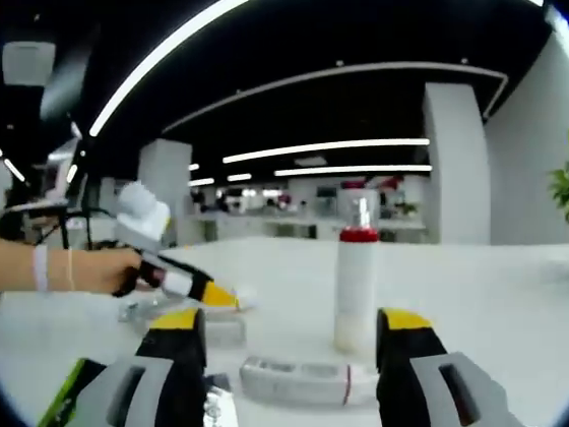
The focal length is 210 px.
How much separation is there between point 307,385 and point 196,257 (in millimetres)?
608

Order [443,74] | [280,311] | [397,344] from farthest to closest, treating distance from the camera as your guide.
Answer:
[443,74]
[280,311]
[397,344]

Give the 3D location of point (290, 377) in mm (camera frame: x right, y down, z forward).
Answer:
(3, 123, 128)

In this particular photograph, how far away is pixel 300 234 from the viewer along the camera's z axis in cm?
288.3

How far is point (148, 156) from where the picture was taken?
12.065 feet

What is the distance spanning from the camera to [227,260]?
645 mm

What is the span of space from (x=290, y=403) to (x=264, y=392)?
0.073ft

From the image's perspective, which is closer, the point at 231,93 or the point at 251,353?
the point at 251,353

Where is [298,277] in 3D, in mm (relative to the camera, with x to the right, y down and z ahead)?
(31, 149, 490)

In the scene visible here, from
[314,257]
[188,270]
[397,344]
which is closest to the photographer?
[397,344]

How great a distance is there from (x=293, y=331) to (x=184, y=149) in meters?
4.650

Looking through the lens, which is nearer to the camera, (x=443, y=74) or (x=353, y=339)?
(x=353, y=339)

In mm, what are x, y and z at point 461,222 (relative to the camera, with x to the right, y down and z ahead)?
(2069, 90, 1897)

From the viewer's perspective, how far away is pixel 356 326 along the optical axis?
18.1cm

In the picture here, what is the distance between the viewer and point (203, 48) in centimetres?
192.2

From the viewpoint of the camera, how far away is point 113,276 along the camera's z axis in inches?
7.15

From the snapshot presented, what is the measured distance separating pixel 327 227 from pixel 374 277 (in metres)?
2.302

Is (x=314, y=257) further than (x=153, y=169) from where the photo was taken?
No

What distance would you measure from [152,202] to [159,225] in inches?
1.14

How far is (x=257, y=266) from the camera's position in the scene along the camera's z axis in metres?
0.585

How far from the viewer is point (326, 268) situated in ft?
1.846

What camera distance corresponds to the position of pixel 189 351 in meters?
0.069

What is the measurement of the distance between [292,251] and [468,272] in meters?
0.637
